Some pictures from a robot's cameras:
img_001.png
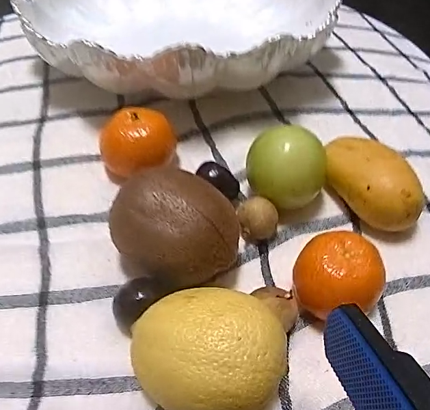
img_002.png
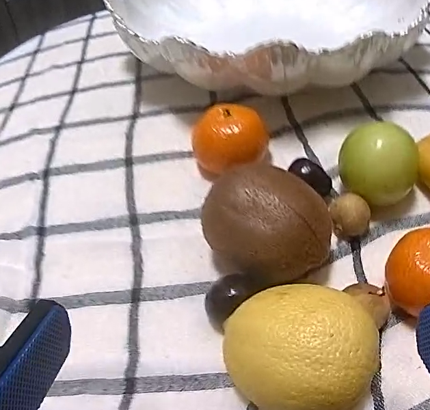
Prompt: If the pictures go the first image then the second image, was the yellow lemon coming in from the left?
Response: Yes

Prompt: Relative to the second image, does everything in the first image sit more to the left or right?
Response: Left

